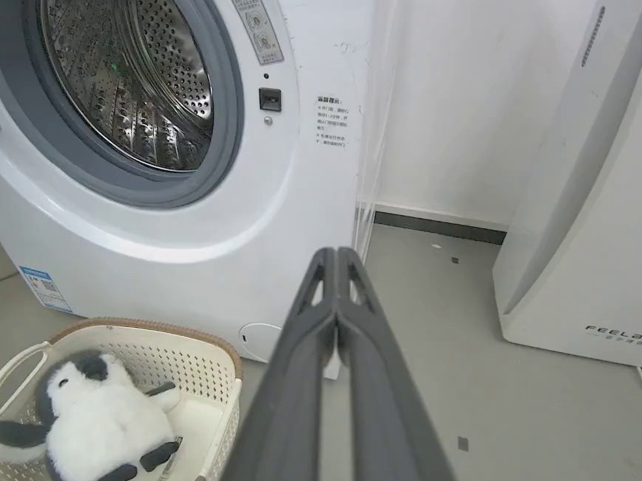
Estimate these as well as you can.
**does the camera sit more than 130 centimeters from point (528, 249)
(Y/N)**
N

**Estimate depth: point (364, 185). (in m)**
approx. 0.451 meters

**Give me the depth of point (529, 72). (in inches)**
approx. 27.9 inches

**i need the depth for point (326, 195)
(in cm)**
approx. 39.6 centimeters

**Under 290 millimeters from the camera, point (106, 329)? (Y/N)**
N

